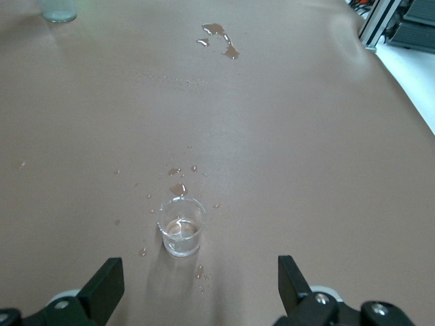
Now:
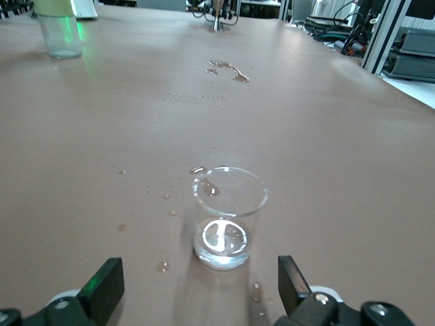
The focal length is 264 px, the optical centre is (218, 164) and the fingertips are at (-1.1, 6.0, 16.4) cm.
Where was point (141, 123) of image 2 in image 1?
[131, 117]
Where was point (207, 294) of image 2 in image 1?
[168, 272]
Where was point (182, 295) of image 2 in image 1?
[153, 273]
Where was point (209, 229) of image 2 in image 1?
[173, 228]
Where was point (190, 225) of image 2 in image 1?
[163, 221]
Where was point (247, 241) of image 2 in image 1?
[198, 236]
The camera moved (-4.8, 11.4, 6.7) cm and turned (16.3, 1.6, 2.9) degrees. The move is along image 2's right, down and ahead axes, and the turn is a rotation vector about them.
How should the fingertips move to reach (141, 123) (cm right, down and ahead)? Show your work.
In image 1: (131, 117)
Lens distortion: small
With the camera's turn undone = (131, 117) rotated by (-16.3, -1.6, -2.9) degrees = (123, 197)
Disparity in y = 197 - 123 = 74 px
Pixels from centre = 197 - 164 = 33 px
Depth = (focal length · move down - pixels from centre · move ahead) / disparity = (264 · 11.4 - 33 · 6.7) / 74 = (3009.6 - 221.1) / 74 = 2788.5 / 74 = 37.7 cm
Right of the camera ≈ -11.2 cm
Down from the camera ≈ -5.9 cm
Offset = (right, down, depth) - fingertips = (-11.2, -5.9, 37.7) - (-1.1, 6.0, 16.4) = (-10.1, -11.9, 21.3) cm
Would closing now pinch that exact spot? no
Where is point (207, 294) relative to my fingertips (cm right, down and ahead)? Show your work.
In image 1: (168, 272)
Lens distortion: small
With the camera's turn undone = (168, 272) rotated by (-16.3, -1.6, -2.9) degrees = (159, 379)
Disparity in y = 379 - 294 = 85 px
Pixels from centre = 379 - 164 = 215 px
Depth = (focal length · move down - pixels from centre · move ahead) / disparity = (264 · 11.4 - 215 · 6.7) / 85 = (3009.6 - 1440.5) / 85 = 1569.1 / 85 = 18.5 cm
Right of the camera = (x - centre x) · depth / focal length = (207 - 218) · 18.5 / 264 = -0.8 cm
Down from the camera = (y - centre y) · depth / focal length = (294 - 164) · 18.5 / 264 = 9.1 cm
Offset = (right, down, depth) - fingertips = (-0.8, 9.1, 18.5) - (-1.1, 6.0, 16.4) = (0.3, 3.1, 2.1) cm
Would closing now pinch that exact spot? no
